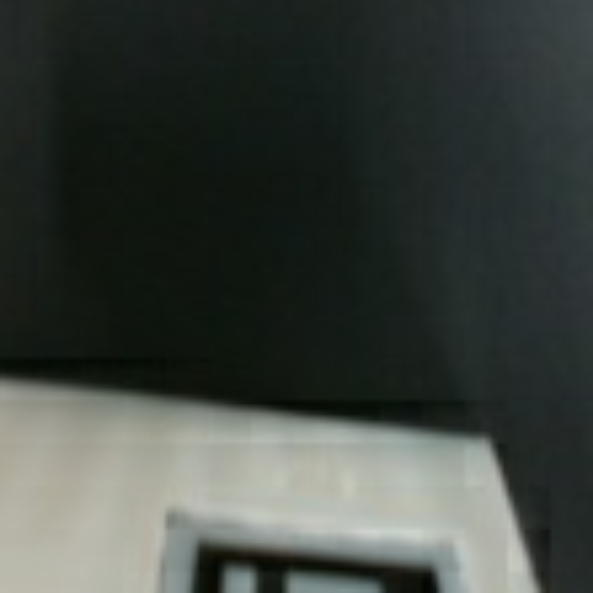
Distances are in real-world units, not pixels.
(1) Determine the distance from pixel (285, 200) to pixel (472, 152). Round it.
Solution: Approx. 0.02 metres
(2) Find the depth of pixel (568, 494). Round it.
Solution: Approx. 0.09 metres
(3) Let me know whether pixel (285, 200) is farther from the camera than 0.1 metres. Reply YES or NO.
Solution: NO
